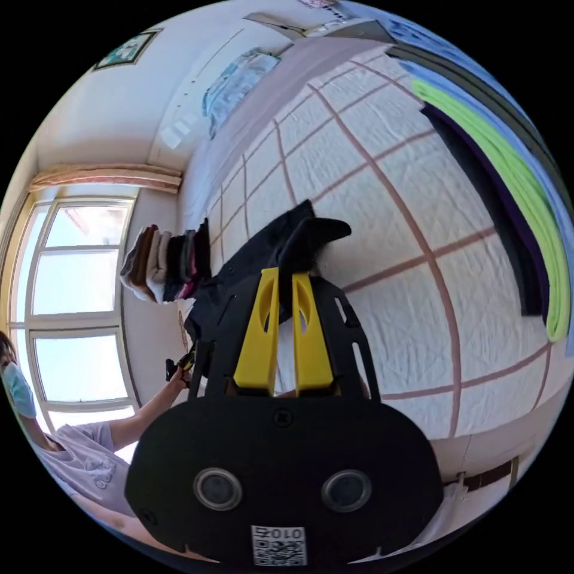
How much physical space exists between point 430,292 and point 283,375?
0.34 metres

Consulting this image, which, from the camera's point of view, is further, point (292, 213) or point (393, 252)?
point (292, 213)

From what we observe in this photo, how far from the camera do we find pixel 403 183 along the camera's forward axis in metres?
0.19

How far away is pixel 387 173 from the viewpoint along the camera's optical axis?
20.1 cm

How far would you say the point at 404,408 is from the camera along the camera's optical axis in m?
0.19

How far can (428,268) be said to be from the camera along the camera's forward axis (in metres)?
0.18

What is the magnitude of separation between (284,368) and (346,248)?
0.944 feet

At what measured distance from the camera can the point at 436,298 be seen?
16.8 cm

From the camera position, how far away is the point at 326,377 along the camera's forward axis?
0.06 m

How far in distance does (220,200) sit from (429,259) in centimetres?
76.6

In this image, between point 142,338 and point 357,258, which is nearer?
point 357,258

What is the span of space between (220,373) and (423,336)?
0.803ft

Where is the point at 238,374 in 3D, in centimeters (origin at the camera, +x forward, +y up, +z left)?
(6.1, -3.3, 2.0)

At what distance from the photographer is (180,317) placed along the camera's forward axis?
3.928 feet

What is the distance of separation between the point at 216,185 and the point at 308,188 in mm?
655

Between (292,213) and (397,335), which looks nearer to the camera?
(397,335)

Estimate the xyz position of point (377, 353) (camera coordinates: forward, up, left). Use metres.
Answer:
(0.225, -0.094, -0.138)

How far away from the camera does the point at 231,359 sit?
0.217 ft

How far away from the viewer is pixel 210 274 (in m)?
0.68

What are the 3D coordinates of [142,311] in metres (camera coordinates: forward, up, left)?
(1.076, -0.161, 1.216)

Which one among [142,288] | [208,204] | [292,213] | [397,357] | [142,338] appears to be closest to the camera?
[397,357]

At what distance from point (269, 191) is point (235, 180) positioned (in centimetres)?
26.9

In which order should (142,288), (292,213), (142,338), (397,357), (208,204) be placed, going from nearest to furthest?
(397,357) < (292,213) < (142,288) < (208,204) < (142,338)
